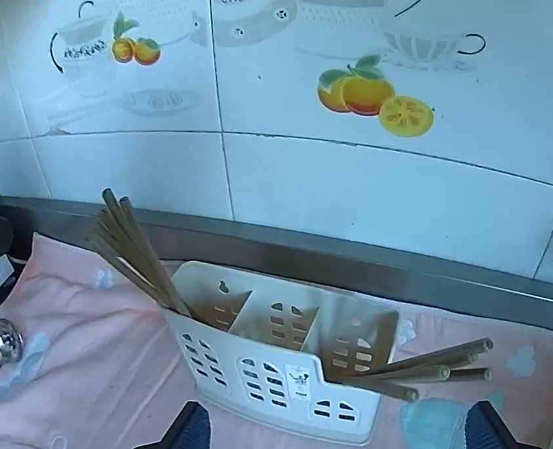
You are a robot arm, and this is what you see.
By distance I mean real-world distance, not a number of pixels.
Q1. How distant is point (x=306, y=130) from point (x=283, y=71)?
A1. 5.9 cm.

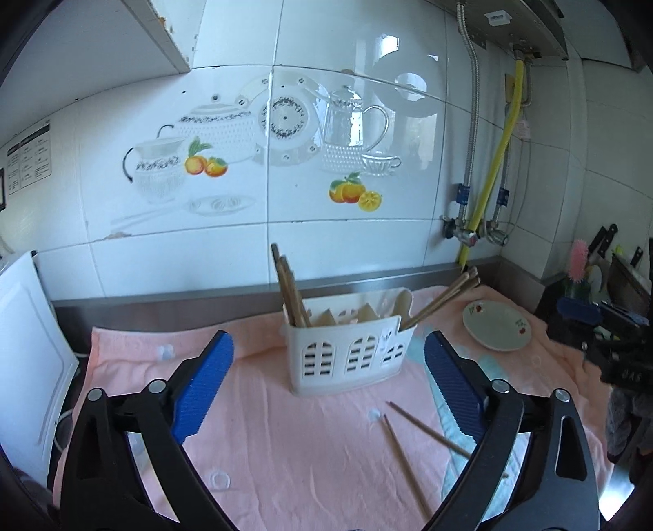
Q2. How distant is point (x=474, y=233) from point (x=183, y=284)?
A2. 55.3 cm.

